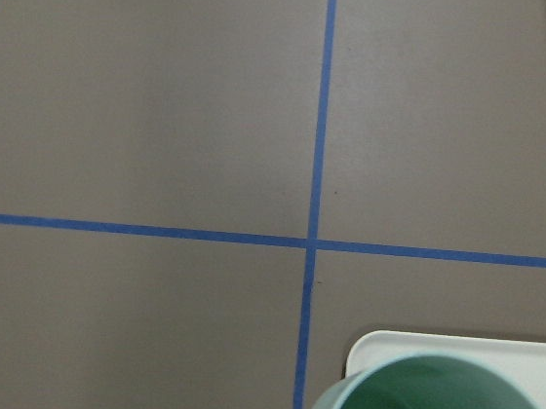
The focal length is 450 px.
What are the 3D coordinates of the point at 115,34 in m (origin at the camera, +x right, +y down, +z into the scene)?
(-0.181, -0.196, 0.520)

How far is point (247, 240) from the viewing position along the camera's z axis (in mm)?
459

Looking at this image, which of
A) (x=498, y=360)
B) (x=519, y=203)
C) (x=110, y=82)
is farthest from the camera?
(x=110, y=82)

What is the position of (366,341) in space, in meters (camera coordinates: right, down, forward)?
(0.089, 0.131, 0.428)

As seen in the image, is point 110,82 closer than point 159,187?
No

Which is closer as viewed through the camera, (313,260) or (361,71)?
(313,260)

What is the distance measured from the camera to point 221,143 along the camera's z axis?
48.6 cm

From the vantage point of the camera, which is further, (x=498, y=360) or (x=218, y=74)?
(x=218, y=74)

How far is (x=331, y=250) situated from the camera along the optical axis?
0.46 meters

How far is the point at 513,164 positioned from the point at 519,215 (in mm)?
57

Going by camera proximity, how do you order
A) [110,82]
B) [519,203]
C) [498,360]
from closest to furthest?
[498,360] → [519,203] → [110,82]

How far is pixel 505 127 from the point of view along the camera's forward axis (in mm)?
495

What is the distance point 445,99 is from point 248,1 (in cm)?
25.4

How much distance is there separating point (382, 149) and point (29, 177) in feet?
1.23

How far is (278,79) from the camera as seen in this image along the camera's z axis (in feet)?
1.67

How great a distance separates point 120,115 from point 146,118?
2.9cm

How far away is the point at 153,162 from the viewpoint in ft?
1.57

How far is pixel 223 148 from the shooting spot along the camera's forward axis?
485mm

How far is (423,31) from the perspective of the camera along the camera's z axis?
52.6cm

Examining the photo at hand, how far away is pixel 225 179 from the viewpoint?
475 mm

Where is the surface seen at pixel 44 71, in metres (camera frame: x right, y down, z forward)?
(-0.257, -0.150, 0.506)

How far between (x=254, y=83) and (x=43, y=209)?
263 mm

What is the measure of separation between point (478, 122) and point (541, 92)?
84 mm
